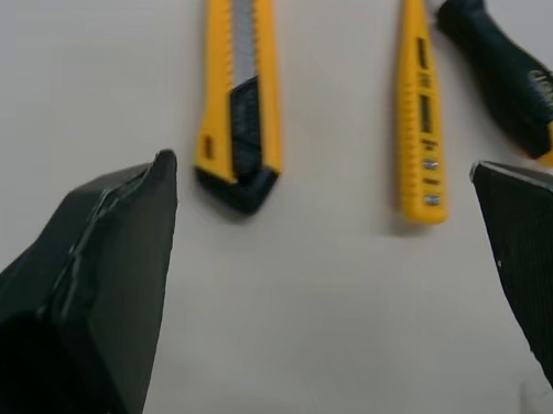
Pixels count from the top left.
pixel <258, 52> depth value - 18.7 centimetres
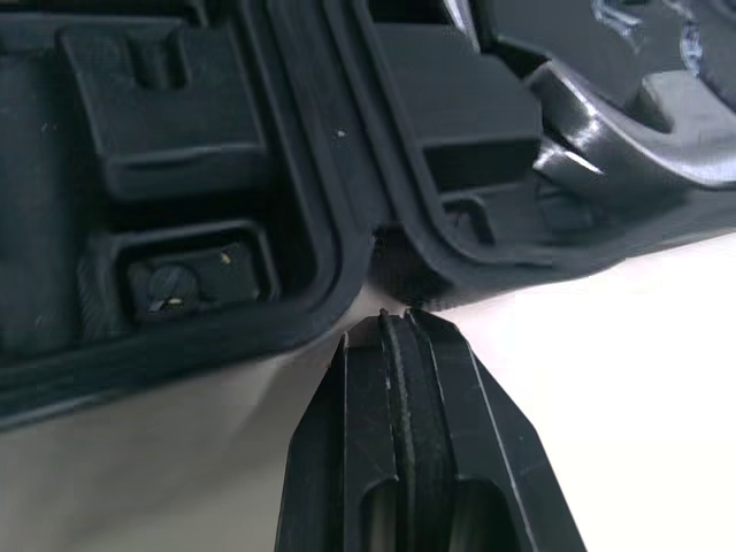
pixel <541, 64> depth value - 11.5 centimetres
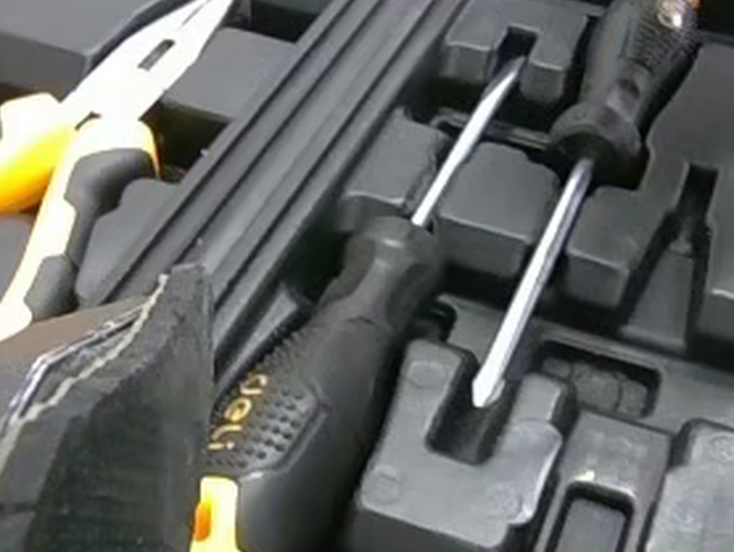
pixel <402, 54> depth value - 25.1 centimetres
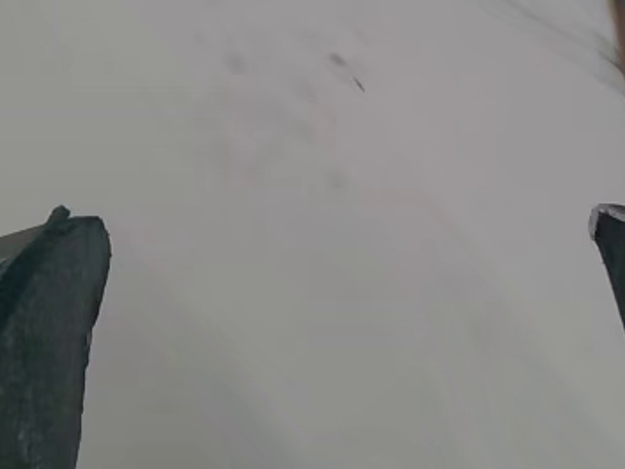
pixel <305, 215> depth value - 18.7 centimetres
